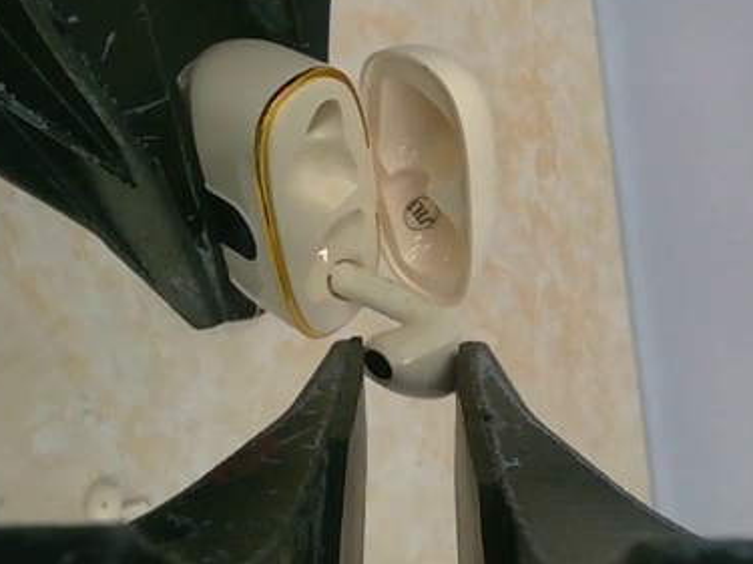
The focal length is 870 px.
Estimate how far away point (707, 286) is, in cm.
69.0
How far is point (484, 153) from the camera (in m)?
0.146
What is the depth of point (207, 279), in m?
0.154
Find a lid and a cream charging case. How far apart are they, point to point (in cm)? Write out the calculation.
Lid: pixel (422, 97), depth ≈ 13.9 cm
Cream charging case: pixel (352, 169), depth ≈ 14.4 cm
Offset across the image ≈ 1.6 cm
Depth offset = 14.4 − 13.9 = 0.5 cm
Total distance = √(offset across the image² + depth offset²) = √(1.6² + 0.5²) = 1.7 cm
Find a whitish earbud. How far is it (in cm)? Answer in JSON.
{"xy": [410, 354], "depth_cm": 14.0}
